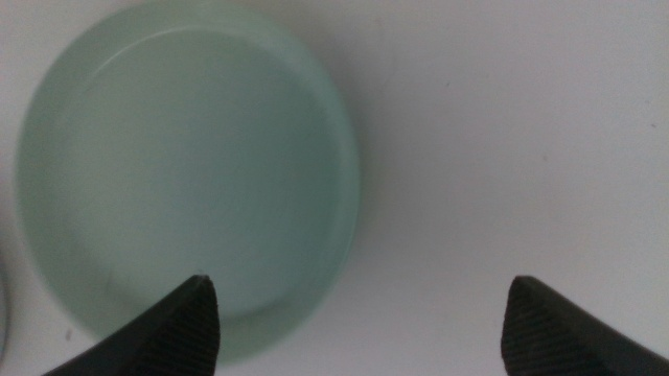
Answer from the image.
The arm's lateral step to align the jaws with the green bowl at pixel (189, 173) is 8.9 cm left.
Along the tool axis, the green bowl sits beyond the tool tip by 15.2 cm.
